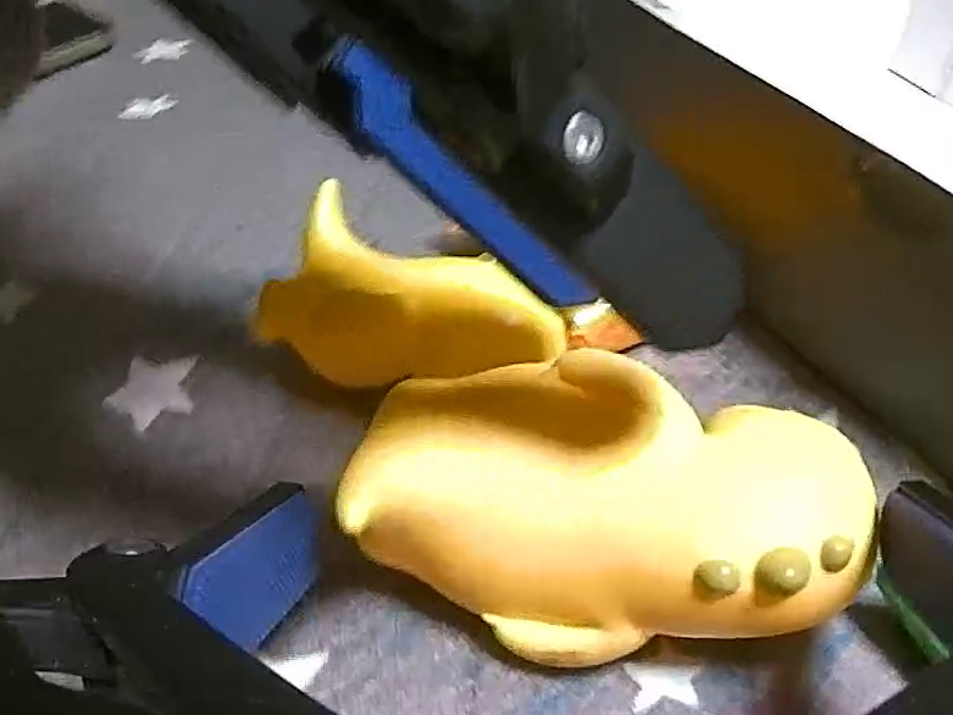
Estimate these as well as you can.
closer to viewer the yellow plush at (x=569, y=500) vs the dark phone = the yellow plush
the yellow plush at (x=569, y=500) measured length = 7.9 cm
measured distance the yellow plush at (x=569, y=500) to the dark phone at (x=73, y=38) = 34.1 cm
